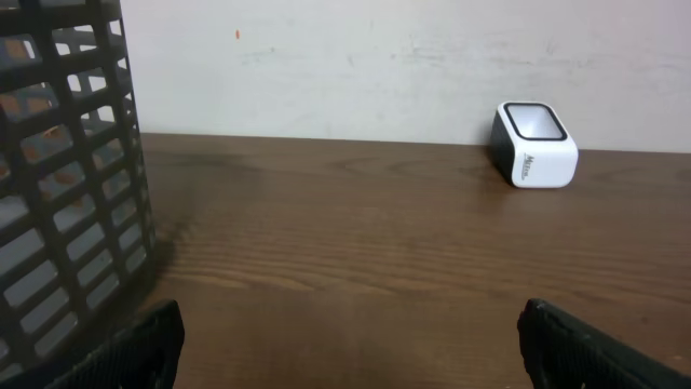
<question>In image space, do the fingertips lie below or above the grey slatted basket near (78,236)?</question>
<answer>below</answer>
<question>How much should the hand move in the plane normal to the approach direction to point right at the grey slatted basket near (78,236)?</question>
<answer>left 16.8 centimeters, then down 4.6 centimeters</answer>
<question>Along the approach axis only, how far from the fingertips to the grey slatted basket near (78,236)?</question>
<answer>11.2 centimeters</answer>
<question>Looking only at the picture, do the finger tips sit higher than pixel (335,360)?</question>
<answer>yes</answer>
